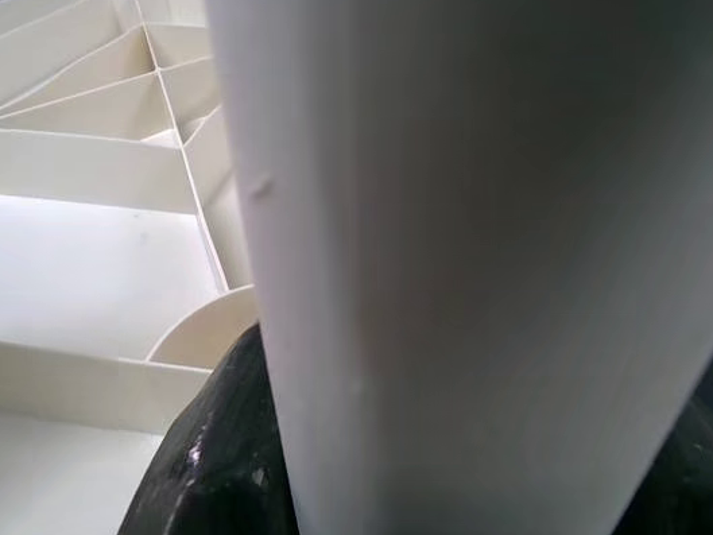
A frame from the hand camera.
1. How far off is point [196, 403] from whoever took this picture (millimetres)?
About 65 mm
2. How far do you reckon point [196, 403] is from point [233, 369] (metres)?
About 0.006 m
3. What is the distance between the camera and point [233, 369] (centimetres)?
About 6.6 cm
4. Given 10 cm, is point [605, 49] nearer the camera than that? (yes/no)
Yes
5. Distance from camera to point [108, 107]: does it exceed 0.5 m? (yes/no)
No
